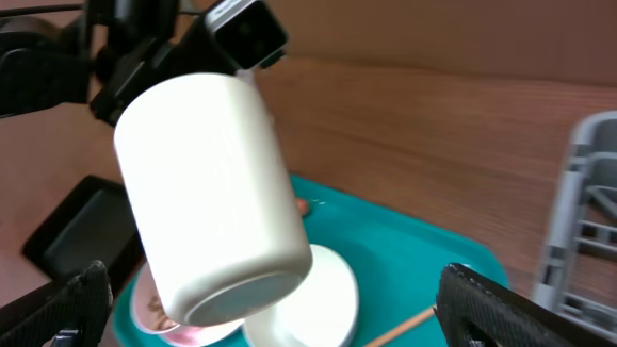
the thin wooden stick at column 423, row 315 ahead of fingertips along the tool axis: 16 cm
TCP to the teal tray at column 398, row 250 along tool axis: 23 cm
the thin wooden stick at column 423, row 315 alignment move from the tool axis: 14 cm to the right / 20 cm down
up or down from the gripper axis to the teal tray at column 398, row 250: down
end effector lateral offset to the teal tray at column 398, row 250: 13 cm to the right
